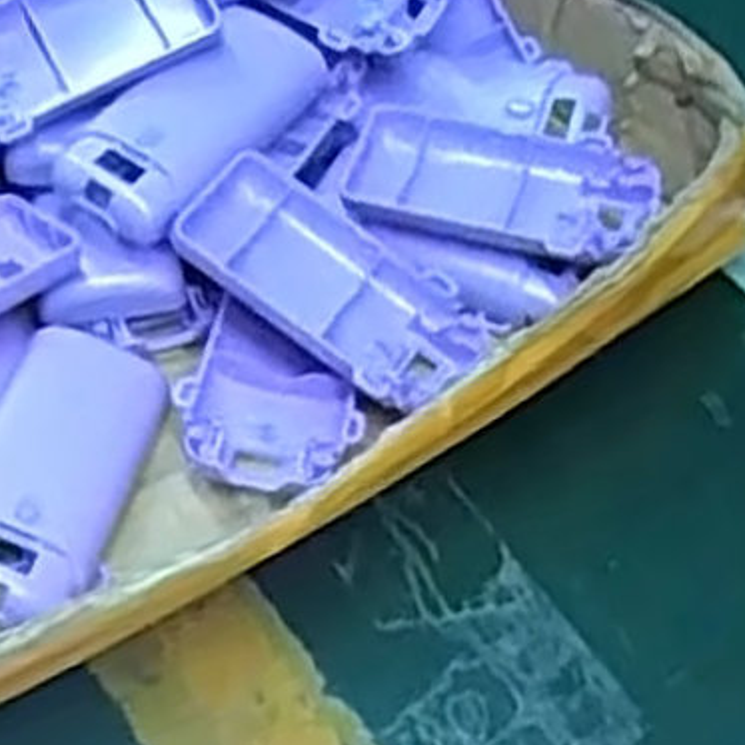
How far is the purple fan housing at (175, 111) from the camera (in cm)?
46.8
